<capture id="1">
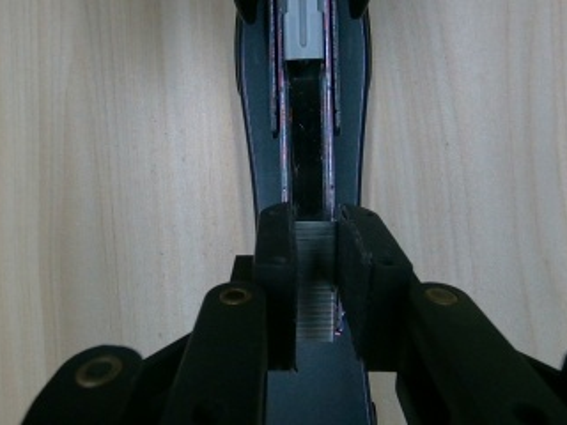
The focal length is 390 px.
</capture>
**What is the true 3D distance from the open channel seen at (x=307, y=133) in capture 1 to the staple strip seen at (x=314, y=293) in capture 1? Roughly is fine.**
5 centimetres

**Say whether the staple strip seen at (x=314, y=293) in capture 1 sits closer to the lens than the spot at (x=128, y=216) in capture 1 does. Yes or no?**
Yes

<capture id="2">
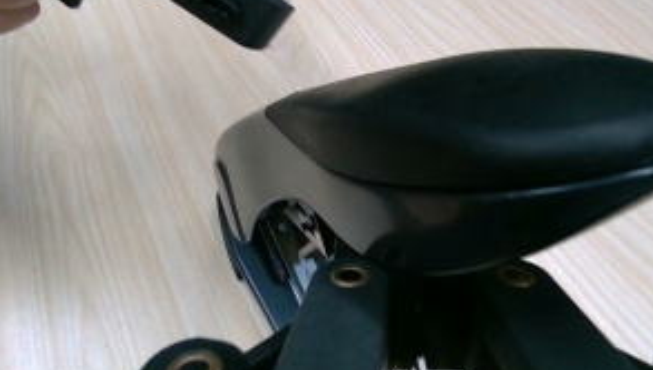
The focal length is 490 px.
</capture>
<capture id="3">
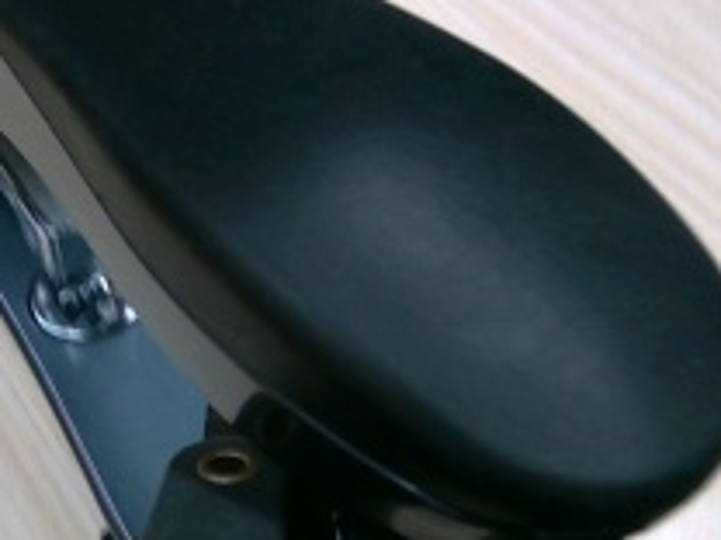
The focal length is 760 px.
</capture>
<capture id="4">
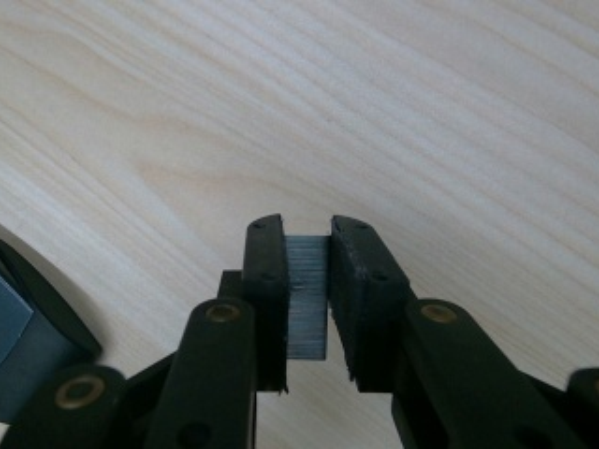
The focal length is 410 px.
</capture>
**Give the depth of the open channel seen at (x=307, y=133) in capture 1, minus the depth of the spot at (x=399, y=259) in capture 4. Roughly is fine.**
-3 centimetres

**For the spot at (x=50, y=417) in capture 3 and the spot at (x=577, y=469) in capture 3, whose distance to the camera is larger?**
The spot at (x=50, y=417) in capture 3

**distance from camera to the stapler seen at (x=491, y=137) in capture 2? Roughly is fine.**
6 centimetres

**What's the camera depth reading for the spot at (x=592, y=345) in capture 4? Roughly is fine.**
15 centimetres

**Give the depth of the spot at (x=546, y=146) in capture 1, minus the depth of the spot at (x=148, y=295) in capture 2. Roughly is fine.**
-10 centimetres

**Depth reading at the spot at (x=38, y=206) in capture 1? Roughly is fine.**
17 centimetres

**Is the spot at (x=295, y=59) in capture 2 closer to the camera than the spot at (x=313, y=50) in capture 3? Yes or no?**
No

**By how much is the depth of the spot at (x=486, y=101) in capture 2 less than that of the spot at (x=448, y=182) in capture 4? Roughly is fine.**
9 centimetres

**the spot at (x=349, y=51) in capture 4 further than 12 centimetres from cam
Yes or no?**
Yes

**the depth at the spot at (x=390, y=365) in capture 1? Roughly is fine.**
8 centimetres

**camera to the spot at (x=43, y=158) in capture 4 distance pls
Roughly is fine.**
16 centimetres

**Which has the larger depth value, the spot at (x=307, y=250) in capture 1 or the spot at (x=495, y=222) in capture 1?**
The spot at (x=495, y=222) in capture 1

